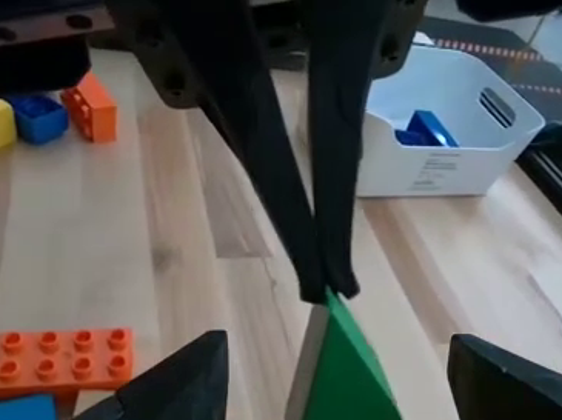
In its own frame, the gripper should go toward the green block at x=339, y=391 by 0.2 cm to the left and 0.4 cm down.
